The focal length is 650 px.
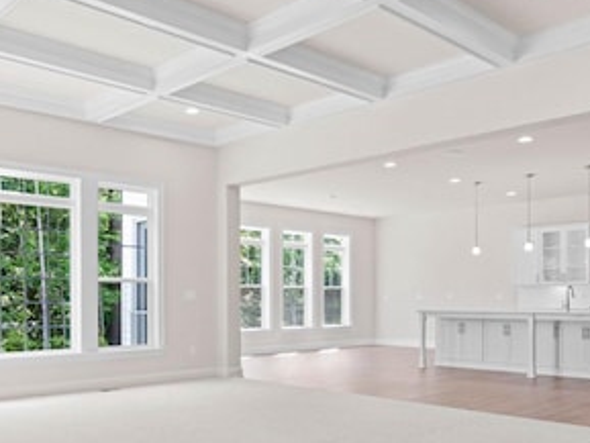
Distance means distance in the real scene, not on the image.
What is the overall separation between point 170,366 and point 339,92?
3.72 metres

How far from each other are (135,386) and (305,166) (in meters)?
3.05

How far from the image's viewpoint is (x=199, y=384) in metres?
7.28

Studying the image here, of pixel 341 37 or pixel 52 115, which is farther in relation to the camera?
pixel 52 115

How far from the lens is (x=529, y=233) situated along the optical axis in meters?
11.6

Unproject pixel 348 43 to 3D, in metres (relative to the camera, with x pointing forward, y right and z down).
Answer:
(5.30, 0.40, -1.38)

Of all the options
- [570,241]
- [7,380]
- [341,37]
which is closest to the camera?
[341,37]

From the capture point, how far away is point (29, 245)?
21.7 feet

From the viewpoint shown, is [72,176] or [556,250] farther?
[556,250]

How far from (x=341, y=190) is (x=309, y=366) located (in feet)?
9.44

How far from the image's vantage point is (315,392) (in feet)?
22.3

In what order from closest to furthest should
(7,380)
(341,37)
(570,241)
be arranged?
(341,37) < (7,380) < (570,241)

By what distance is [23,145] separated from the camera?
6.50 meters

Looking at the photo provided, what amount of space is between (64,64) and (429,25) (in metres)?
2.86

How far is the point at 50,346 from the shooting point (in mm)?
6663

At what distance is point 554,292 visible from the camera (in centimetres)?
1164

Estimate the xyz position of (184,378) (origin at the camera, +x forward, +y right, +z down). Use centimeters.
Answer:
(760, -133, 189)

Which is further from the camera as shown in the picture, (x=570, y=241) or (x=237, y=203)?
(x=570, y=241)

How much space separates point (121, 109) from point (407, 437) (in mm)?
4150

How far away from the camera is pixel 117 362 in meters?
7.03

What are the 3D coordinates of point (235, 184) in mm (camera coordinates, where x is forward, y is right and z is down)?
(8064, -746, -442)

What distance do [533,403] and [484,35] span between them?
3.51m

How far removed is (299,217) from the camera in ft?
41.3
